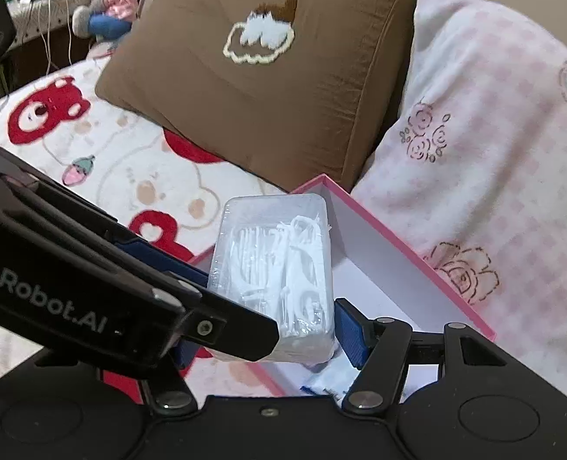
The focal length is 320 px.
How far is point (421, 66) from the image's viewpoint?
1.090ft

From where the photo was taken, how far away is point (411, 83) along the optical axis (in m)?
0.355

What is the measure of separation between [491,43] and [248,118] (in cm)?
34.4

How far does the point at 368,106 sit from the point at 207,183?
27.2cm

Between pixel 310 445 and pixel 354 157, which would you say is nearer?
pixel 310 445

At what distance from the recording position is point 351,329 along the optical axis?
108mm

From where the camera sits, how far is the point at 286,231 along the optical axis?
0.142m

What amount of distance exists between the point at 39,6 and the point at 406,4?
128.3 cm

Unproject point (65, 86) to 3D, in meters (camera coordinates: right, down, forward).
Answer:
(-0.552, -0.369, 0.631)

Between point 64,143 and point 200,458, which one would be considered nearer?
point 200,458

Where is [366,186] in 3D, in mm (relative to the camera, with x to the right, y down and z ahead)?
(112, -59, 426)

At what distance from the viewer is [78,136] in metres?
0.549

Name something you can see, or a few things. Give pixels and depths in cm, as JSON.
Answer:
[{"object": "white packet", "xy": [327, 374], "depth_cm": 34.3}, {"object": "brown pillow", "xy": [263, 105], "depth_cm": 43.7}, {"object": "open pink box", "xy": [410, 248], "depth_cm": 33.6}]

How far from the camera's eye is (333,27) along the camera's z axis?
0.349 m

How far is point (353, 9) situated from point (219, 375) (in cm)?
47.4

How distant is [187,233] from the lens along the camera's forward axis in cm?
45.2

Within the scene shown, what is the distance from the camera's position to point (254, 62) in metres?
0.426

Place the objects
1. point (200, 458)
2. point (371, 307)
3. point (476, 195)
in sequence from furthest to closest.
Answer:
1. point (371, 307)
2. point (476, 195)
3. point (200, 458)
